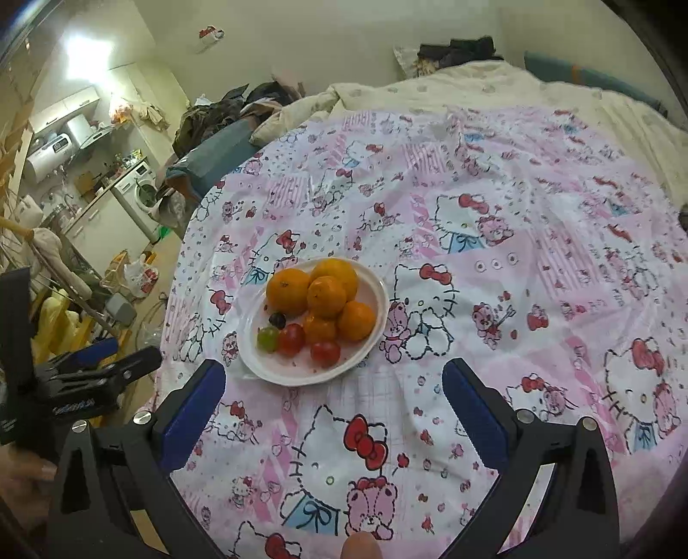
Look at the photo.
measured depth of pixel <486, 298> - 26 cm.
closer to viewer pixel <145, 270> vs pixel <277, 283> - Pixel <277, 283>.
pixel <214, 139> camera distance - 62 cm.
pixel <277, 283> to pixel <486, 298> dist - 25 cm.
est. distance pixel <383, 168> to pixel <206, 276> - 40 cm.
